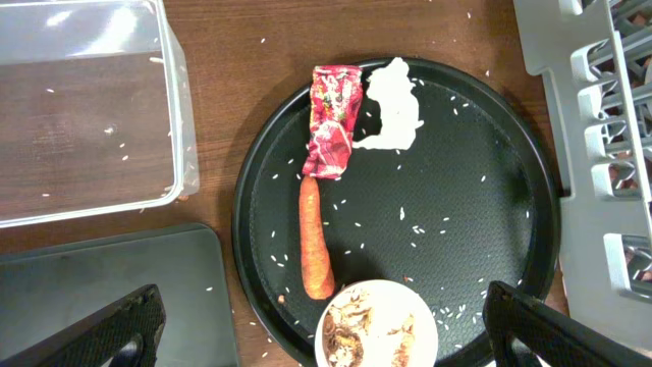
Q1. Scanning sideways across the image, starting from which edge, left or right, would the round black tray at <472, 178> turn up sooner? Answer in JSON.
A1. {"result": "right"}

Q2. Ignoring the half of the frame that the part of the round black tray at <472, 178> is missing from, which half remains to look at, left or right? Answer in JSON.
A2. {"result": "right"}

